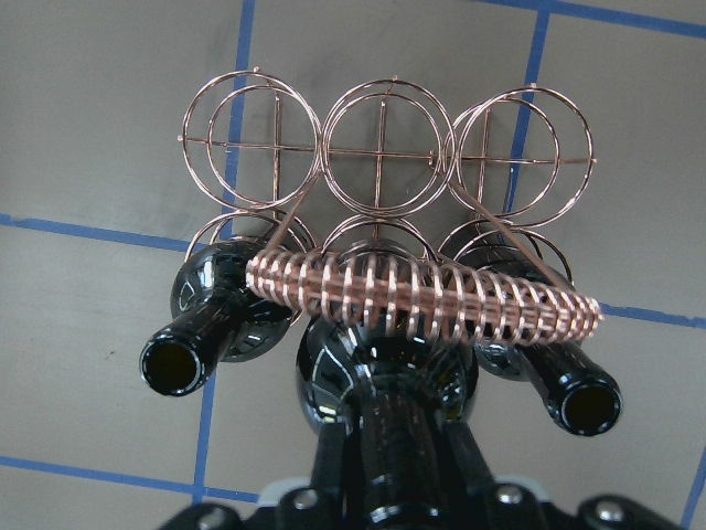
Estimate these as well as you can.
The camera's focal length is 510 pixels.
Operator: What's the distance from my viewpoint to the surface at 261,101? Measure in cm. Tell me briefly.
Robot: 42.7 centimeters from the camera.
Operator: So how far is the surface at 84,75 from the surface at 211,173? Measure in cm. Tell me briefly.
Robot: Around 13.1 centimeters, point to point.
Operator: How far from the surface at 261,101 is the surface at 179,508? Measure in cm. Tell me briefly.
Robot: Best guess: 39.8 centimeters.
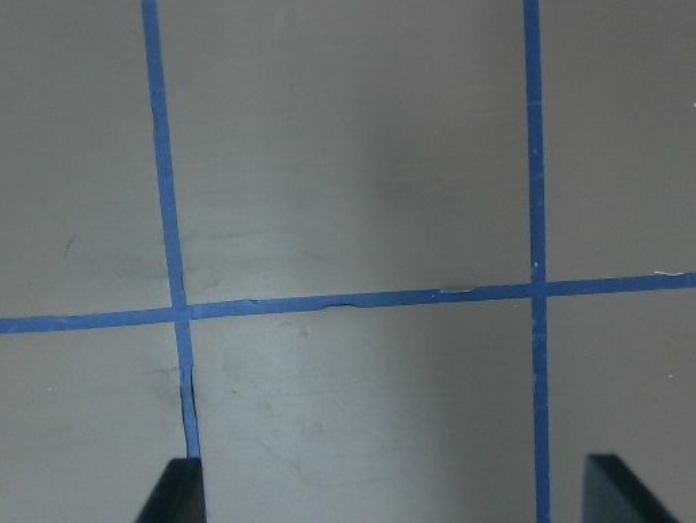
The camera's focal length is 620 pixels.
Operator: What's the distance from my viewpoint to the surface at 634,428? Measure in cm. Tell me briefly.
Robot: 43.0 centimeters from the camera.
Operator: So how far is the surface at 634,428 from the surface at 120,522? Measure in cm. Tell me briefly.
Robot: Around 36.5 centimeters, point to point.
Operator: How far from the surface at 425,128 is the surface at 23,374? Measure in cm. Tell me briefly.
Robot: Best guess: 32.0 centimeters.
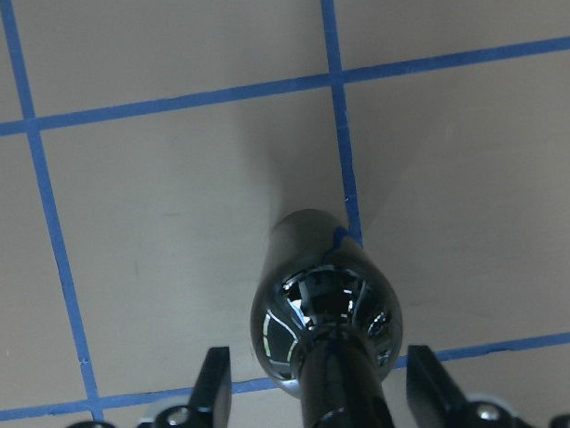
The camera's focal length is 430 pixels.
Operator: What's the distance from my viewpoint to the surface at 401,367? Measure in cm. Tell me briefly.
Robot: 37.0 centimeters from the camera.
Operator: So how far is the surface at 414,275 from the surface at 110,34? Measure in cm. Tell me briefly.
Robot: Around 30.5 centimeters, point to point.
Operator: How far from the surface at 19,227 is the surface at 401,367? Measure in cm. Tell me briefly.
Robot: Best guess: 33.8 centimeters.
